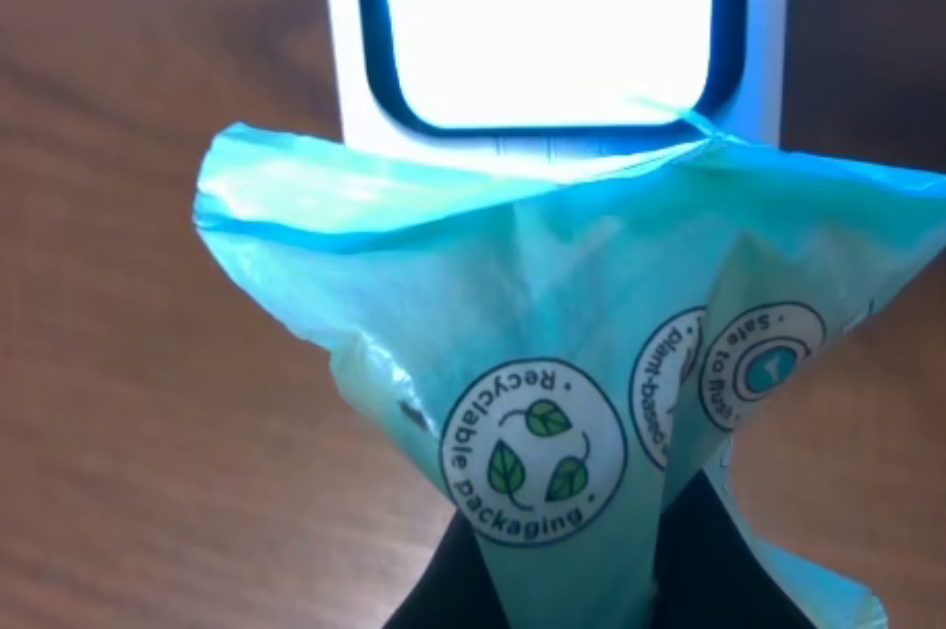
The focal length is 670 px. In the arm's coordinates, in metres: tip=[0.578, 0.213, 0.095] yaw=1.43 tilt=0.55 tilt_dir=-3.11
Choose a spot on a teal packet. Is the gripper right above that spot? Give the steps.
Teal packet: at (566, 315)
Where the gripper would land: (602, 415)
Offset right in the image ≈ 0.003 m
Offset up in the image ≈ 0.026 m
Image right, in the arm's axes = (cos(yaw), sin(yaw)) = (cos(1.43), sin(1.43)) = (0.140, 0.990)
Image up, in the arm's axes = (-sin(yaw), cos(yaw)) = (-0.990, 0.140)
Move = offset right × image right + offset up × image up = 0.003 × (0.140, 0.990) + 0.026 × (-0.990, 0.140) = (-0.025, 0.007) m
New position = tip + move = (0.578, 0.213) + (-0.025, 0.007) = (0.553, 0.220) m
Distance to move = √((-0.025)² + 0.007²) = 0.026 m
Lined up (within 0.02 m)? 0.026 ≥ 0.02, so no
